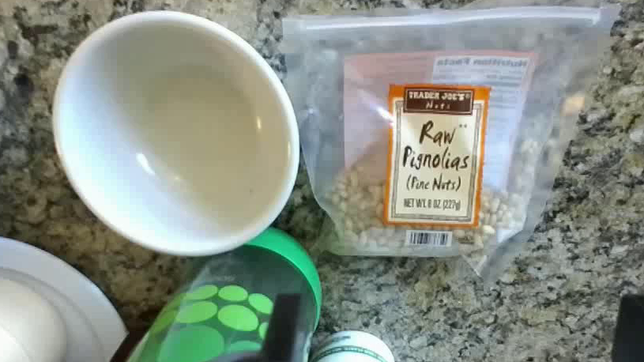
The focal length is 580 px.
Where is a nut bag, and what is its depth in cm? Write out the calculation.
Location: (435, 154)
Edge pixels: (447, 10), (477, 273)
Span in pixels = √((477 − 447)² + (273 − 10)²) = 265 px
True span ≈ 16.1 cm
Distance = focal length × true span / span in pixels = 580 × 16.1 / 265 = 35.2 cm
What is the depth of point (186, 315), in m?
0.28
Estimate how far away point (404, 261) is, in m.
0.40
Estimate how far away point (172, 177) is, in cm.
36.8
